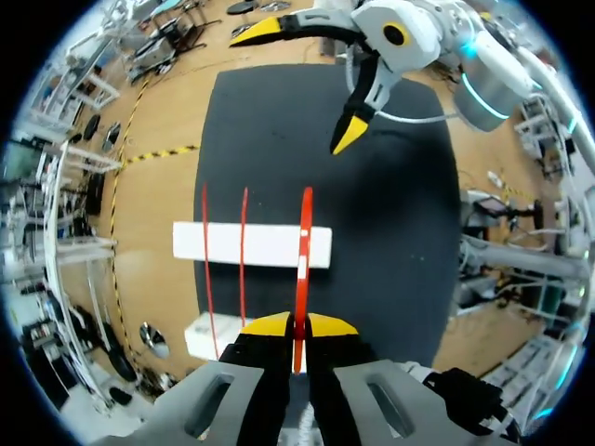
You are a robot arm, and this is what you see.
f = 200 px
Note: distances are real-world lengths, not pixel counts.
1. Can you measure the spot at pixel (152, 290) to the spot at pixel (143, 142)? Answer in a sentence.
The distance separating the spot at pixel (152, 290) and the spot at pixel (143, 142) is roughly 126.1 cm.
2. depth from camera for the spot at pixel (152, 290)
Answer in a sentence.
The range from the camera to the spot at pixel (152, 290) is 119.5 cm.
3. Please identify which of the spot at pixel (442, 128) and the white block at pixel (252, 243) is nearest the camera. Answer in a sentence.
Checking the spot at pixel (442, 128) against the white block at pixel (252, 243), the one with less depth is the white block at pixel (252, 243).
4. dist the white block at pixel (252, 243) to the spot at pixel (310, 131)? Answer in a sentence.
A straight line from the white block at pixel (252, 243) to the spot at pixel (310, 131) would be 28.5 cm long.
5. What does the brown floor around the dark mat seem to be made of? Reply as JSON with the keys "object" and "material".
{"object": "floor", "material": "wood or a wood-look covering"}
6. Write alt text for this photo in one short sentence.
A robot gripper with yellow-tipped fingers holds a thin red strip over a dark surface while another robot arm reaches in from above.
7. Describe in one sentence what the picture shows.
A wide-angle view of a cluttered lab shows two robot grippers over a dark work surface, where thin red strips lie across a long white block and the nearer gripper holds another red strip.
